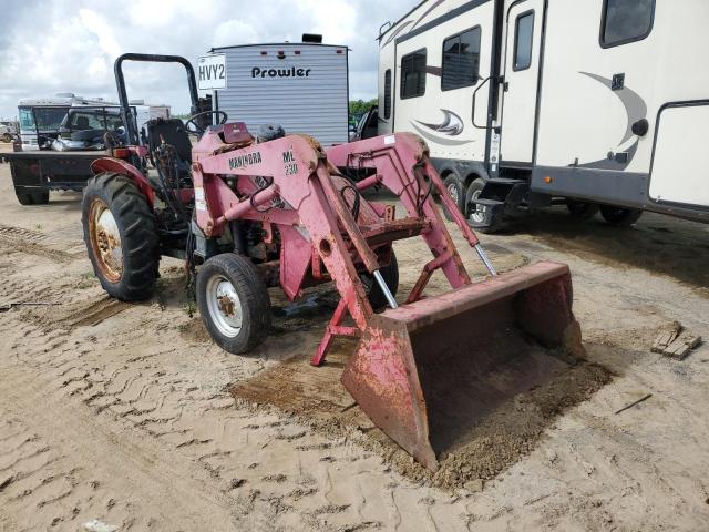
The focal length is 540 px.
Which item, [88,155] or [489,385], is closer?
[489,385]

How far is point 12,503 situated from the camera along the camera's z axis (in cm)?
239

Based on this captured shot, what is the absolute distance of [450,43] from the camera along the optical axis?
8461 mm

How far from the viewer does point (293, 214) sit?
3584mm

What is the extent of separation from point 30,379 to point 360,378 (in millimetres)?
2274

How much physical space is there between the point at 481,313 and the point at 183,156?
3305 mm

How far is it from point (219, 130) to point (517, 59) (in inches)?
179

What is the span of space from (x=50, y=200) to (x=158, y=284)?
810cm

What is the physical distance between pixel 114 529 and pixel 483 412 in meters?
1.81

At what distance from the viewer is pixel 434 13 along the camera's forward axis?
8898 mm

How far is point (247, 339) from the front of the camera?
3568mm

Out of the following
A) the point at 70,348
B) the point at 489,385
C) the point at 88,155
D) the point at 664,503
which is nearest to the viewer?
the point at 664,503

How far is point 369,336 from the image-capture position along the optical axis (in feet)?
8.70

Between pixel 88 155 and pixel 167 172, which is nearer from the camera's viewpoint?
pixel 167 172

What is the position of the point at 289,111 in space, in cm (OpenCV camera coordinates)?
(-130, -311, 1095)

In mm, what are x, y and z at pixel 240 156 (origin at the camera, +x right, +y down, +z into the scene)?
(-760, -730, 3641)

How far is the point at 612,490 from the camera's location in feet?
7.95

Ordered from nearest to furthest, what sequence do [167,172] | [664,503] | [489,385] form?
[664,503]
[489,385]
[167,172]

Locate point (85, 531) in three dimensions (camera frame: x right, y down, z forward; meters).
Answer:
(-1.10, 1.08, 2.22)

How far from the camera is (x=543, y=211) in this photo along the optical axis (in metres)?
9.65

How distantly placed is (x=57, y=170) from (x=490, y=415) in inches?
378

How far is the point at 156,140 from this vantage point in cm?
492

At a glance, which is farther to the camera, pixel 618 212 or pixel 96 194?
pixel 618 212
